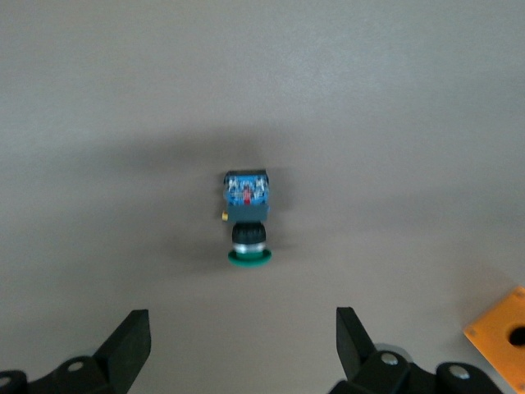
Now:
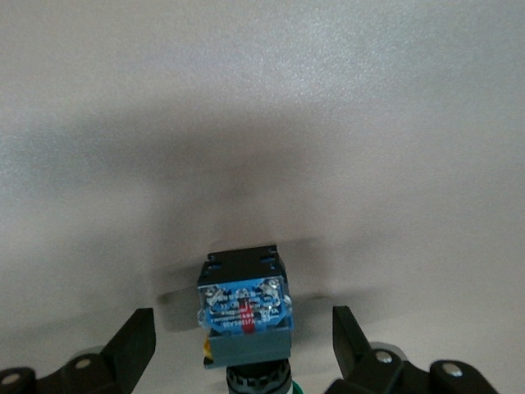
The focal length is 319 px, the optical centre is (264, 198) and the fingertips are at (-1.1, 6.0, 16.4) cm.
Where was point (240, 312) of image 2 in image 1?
[244, 193]
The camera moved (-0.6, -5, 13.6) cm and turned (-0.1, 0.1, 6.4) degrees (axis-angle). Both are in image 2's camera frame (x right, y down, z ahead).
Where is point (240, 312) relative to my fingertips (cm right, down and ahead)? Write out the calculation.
In image 1: (244, 193)
Lens distortion: small
Without the rotation = (244, 193) rotated by (0.1, -0.1, -6.4) degrees = (243, 195)
Shift in y = 195 − 312 = -117 px
Pixels from centre = 195 − 198 = -3 px
Depth = (focal length × move down − pixels from centre × move ahead) / shift = (319 × (-5) − (-3) × 13.6) / (-117) = (-1595 − (-40.8)) / (-117) = -1554.2 / (-117) = 13.3 cm
Right of the camera = (x − centre x) × depth / focal length = (240 − 264) × 13.3 / 319 = -1.0 cm
Down from the camera = (y − centre y) × depth / focal length = (312 − 198) × 13.3 / 319 = 4.8 cm
From the fingertips = (right, down, depth) − fingertips = (-1.0, 4.8, 13.3) − (-1.1, 6.0, 16.4) = (0.1, -1.2, -3.1) cm
Between the fingers? maybe
